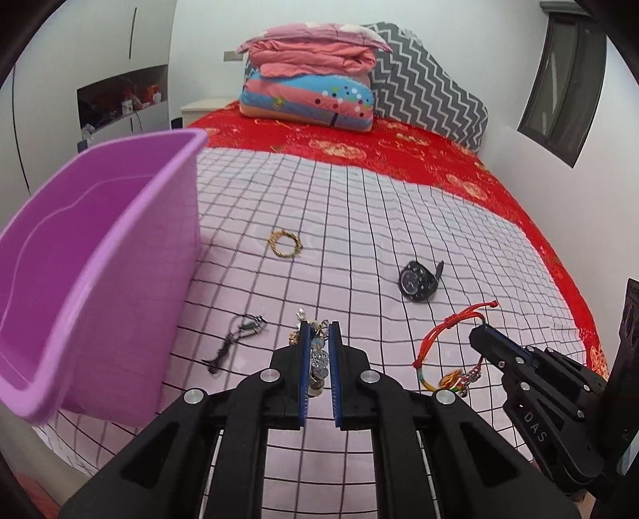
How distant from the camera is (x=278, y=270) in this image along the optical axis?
1.207ft

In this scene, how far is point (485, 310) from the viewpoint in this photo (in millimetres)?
389

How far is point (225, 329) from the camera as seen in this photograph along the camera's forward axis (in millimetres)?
284

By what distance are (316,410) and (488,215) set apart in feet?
2.736

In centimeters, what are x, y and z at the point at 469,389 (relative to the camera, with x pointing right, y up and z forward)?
(21.8, -17.9, 27.5)

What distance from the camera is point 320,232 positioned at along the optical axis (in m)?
0.452

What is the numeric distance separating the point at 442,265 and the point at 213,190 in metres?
0.505

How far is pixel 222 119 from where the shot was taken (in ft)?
3.098

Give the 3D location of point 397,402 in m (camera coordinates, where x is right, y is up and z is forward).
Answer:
(0.024, -0.042, 0.065)

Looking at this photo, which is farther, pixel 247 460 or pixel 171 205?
pixel 171 205

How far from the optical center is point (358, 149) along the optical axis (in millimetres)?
863

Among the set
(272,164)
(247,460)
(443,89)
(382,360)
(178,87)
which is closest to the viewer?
(247,460)

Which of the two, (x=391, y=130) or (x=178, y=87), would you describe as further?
(x=178, y=87)

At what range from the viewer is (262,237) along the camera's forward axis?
1.349ft

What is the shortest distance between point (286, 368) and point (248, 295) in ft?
0.842

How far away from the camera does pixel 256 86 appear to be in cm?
83.3

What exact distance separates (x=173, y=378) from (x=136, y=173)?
0.300 m

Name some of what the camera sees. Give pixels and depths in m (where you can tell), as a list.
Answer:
- gold bracelet (284, 244)
- purple bin (120, 224): 0.121 m
- black watch (417, 278): 0.361 m
- beaded bracelet (318, 359)
- checked sheet (360, 224): 0.496 m
- dark chain (236, 339)
